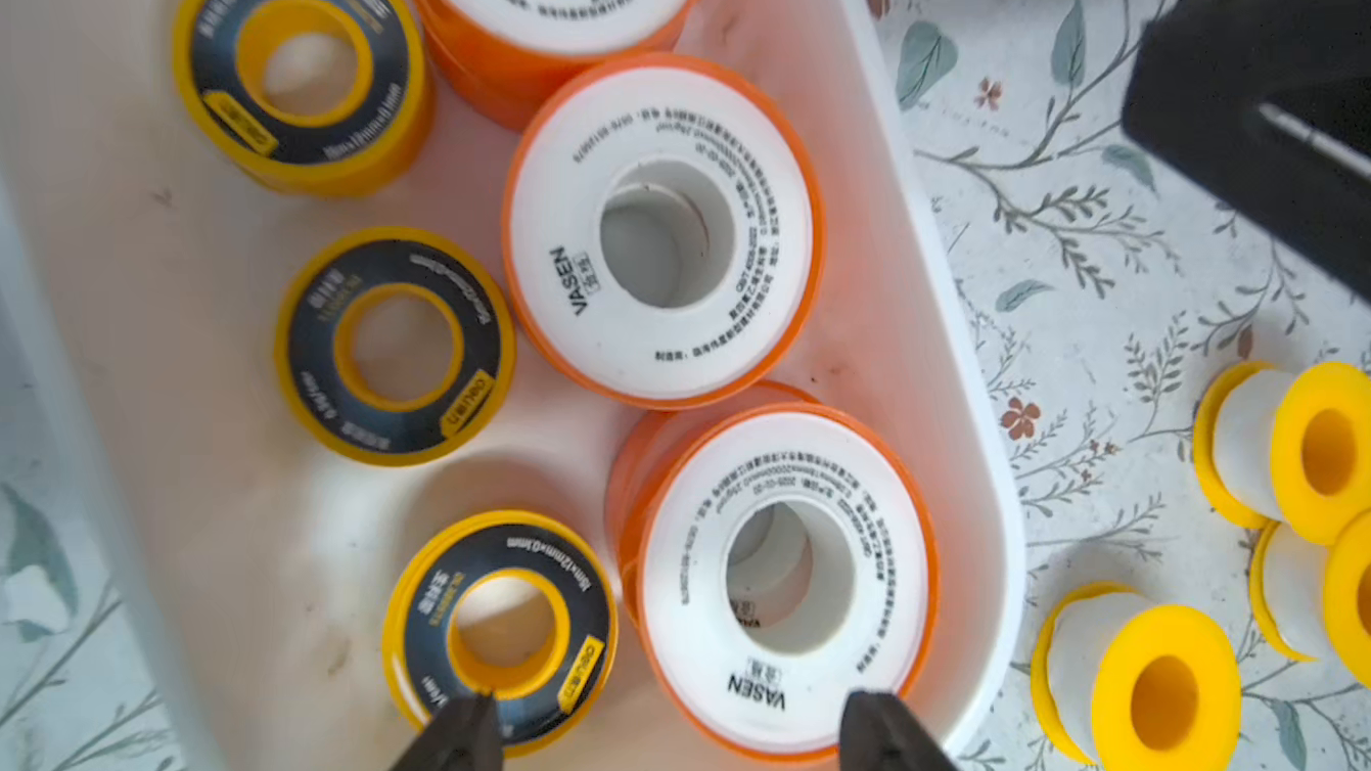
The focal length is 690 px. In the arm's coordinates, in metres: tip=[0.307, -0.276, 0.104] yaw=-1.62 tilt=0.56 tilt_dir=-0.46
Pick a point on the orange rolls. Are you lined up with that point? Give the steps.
Orange rolls: pixel (578, 286)
Spot straight below the gripper: (633, 613)
Error right in the picture ≈ -0.011 m
Error up in the picture ≈ 0.064 m
Picture right, in the arm's axes = (cos(yaw), sin(yaw)) = (cos(-1.62), sin(-1.62)) = (-0.049, -0.999)
Picture up, in the arm's axes = (-sin(yaw), cos(yaw)) = (0.999, -0.049)
Move = error right · picture right + error up · picture up = -0.011 · (-0.049, -0.999) + 0.064 · (0.999, -0.049) = (0.064, 0.008) m
Goal = tip + move = (0.307, -0.276) + (0.064, 0.008) = (0.371, -0.268) m
Distance to move = √(0.064² + 0.008²) = 0.064 m
Lined up (within 0.02 m)? 0.064 ≥ 0.02, so no
